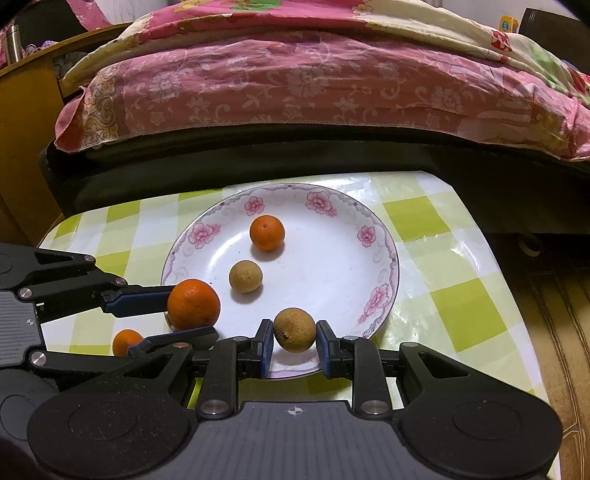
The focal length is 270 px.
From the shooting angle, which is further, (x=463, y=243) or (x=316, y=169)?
(x=316, y=169)

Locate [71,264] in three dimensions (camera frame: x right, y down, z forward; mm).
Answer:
(-130, 2, 118)

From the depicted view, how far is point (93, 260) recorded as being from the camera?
0.445 ft

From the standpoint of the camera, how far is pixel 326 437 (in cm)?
4.5

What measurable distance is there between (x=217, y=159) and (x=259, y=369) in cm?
27.0

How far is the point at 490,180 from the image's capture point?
30.7cm

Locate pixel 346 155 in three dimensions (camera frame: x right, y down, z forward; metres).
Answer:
(0.058, -0.122, 0.299)

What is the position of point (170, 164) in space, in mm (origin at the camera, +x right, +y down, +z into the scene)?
(-157, -119, 299)

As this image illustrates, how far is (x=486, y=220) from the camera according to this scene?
0.356m

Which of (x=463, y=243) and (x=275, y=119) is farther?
(x=275, y=119)

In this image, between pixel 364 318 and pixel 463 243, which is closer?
pixel 364 318

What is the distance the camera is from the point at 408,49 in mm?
229

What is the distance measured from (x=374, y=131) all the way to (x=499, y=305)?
0.750 ft

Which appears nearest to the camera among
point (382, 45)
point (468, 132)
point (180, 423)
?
point (180, 423)

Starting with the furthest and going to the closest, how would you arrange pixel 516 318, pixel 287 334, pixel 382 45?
pixel 382 45 > pixel 516 318 > pixel 287 334

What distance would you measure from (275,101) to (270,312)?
220 millimetres

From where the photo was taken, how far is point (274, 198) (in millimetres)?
265

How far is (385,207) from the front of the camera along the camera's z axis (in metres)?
0.274

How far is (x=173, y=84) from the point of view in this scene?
0.245m

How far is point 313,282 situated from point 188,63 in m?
0.284

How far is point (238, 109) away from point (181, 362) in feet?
0.903

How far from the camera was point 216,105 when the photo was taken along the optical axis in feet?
0.855

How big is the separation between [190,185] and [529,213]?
1.775 feet
